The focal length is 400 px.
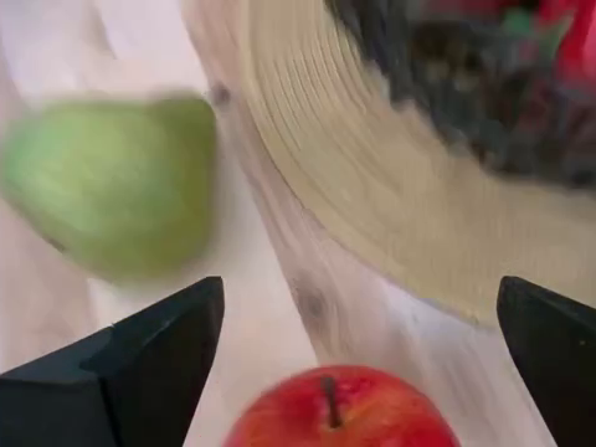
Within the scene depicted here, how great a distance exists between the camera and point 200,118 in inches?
7.25

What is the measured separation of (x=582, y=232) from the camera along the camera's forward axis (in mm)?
177

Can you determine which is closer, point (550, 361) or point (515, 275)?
point (550, 361)

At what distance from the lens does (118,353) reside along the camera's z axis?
66mm

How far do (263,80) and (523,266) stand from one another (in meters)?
0.159

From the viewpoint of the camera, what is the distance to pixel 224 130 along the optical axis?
0.211 metres

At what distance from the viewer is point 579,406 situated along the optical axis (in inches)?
2.88

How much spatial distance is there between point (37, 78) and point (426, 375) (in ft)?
0.829

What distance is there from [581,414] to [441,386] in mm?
101

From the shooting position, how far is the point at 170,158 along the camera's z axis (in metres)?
0.144

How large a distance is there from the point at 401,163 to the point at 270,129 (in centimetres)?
6.9

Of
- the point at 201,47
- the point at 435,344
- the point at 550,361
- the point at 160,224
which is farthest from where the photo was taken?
the point at 201,47

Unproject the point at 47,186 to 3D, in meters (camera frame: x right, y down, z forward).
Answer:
(-0.081, -0.012, 0.134)

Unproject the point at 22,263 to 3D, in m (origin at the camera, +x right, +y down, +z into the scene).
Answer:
(-0.132, 0.019, 0.200)

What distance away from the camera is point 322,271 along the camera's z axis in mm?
186

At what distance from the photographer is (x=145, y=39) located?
0.752ft

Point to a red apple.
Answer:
[339,410]

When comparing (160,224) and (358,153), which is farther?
(358,153)
